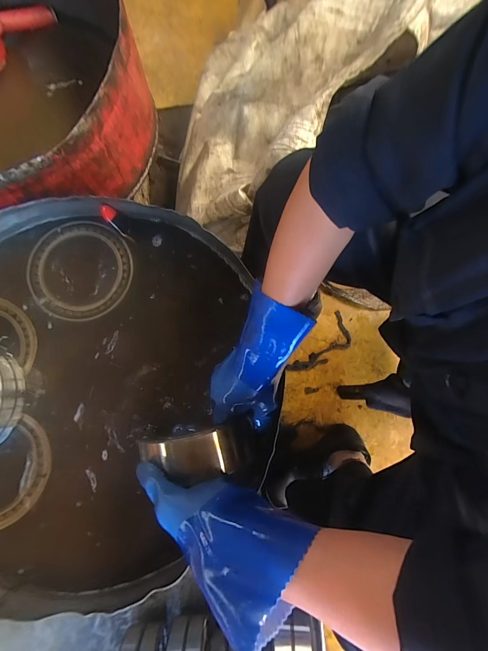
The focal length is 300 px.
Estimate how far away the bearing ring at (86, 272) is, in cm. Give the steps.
Edge pixels: (26, 272), (133, 272)
Actual size ≈ 18.0 cm
Size in pixels = 133 - 26 = 107 px
Distance from the camera = focal length * actual size / size in pixels = 300 * 18.0 / 107 = 50.5 cm
